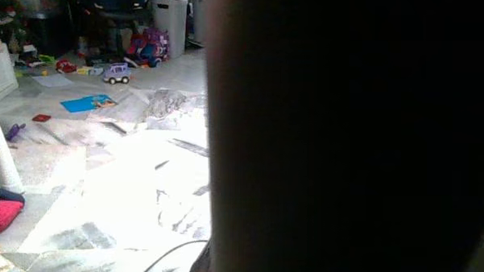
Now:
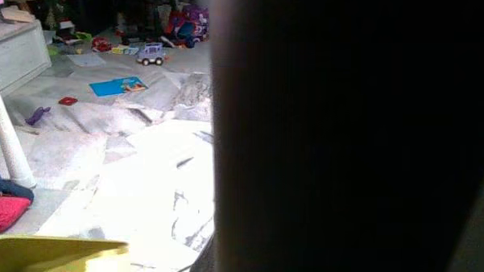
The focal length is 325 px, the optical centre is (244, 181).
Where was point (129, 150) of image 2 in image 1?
[108, 157]
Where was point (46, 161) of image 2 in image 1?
[29, 171]
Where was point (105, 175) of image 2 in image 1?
[90, 180]
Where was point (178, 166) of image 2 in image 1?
[156, 168]
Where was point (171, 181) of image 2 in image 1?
[151, 181]
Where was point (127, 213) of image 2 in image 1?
[115, 209]
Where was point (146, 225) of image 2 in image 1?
[135, 217]
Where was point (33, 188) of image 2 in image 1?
[22, 194]
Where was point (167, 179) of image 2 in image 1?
[147, 179]
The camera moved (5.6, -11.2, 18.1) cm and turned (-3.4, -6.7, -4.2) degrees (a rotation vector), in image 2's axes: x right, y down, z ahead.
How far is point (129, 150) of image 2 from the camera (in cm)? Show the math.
Same point in image 1: (108, 157)
Lens distortion: small
With the camera's turn undone = (108, 157) rotated by (3.4, 6.7, 4.2) degrees = (153, 131)
Disparity in x = 153 - 129 = 24 px
Pixels from centre = 153 - 244 = -91 px
Depth = (focal length · move right - pixels from centre · move ahead) / disparity = (325 · 5.6 - (-91) · 18.1) / 24 = (1820 - (-1647.1)) / 24 = 3467.1 / 24 = 144.5 cm
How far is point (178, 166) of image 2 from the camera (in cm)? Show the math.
Same point in image 1: (156, 168)
Lens distortion: small
With the camera's turn undone = (156, 168) rotated by (3.4, 6.7, 4.2) degrees = (197, 144)
Disparity in y = 144 - 166 = -22 px
Pixels from centre = 144 - 181 = -37 px
Depth = (focal length · move down - pixels from centre · move ahead) / disparity = (325 · (-11.2) - (-37) · 18.1) / (-22) = (-3640 - (-669.7)) / (-22) = -2970.3 / (-22) = 135.0 cm
